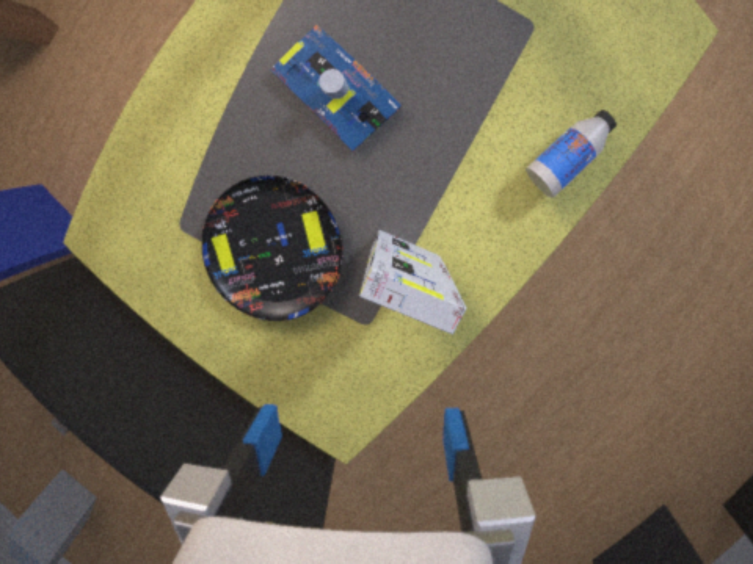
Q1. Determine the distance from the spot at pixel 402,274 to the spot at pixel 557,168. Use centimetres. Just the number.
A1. 24.9

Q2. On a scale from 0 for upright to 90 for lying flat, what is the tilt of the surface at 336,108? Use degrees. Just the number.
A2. 90

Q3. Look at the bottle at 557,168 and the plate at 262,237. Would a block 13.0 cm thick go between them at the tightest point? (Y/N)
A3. Y

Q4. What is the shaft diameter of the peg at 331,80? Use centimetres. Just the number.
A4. 2.8

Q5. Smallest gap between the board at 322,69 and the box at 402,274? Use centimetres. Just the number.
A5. 10.5

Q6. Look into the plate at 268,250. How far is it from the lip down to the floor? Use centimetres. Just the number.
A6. 1.7

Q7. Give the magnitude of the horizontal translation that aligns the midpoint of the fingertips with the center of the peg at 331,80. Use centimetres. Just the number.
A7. 21.4

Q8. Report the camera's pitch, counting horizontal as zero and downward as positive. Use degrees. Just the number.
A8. 73

